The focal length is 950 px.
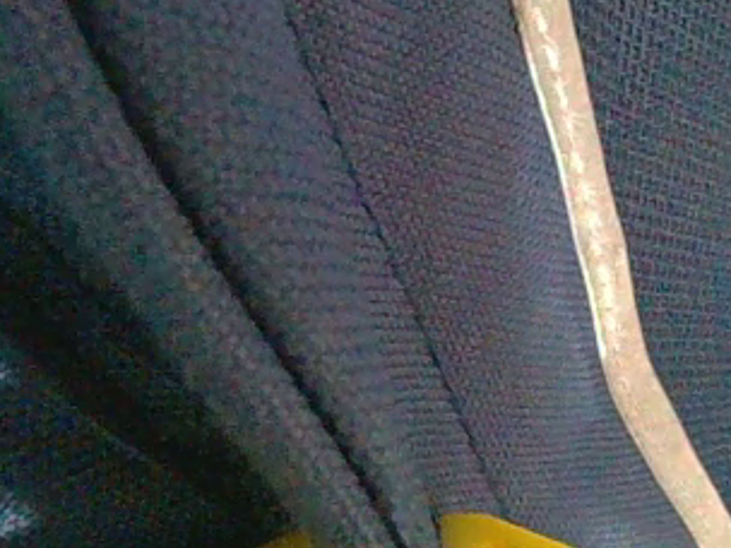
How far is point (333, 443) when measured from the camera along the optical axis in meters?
0.072

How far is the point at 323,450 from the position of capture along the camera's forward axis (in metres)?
0.071

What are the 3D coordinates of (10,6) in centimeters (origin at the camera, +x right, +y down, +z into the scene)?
(-2.1, -1.6, 5.6)

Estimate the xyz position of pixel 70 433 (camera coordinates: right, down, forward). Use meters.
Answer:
(-0.022, 0.012, 0.074)

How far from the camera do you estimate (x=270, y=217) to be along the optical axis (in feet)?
0.221

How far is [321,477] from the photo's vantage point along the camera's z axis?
7.1 cm

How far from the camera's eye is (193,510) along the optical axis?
7.9 cm

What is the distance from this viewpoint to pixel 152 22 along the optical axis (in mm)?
59

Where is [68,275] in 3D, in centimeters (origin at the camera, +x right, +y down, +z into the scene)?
(-2.0, 0.0, 6.6)

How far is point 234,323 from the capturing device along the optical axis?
0.216 feet

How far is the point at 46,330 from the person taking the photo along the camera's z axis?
0.228ft

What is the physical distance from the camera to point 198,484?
0.078 meters
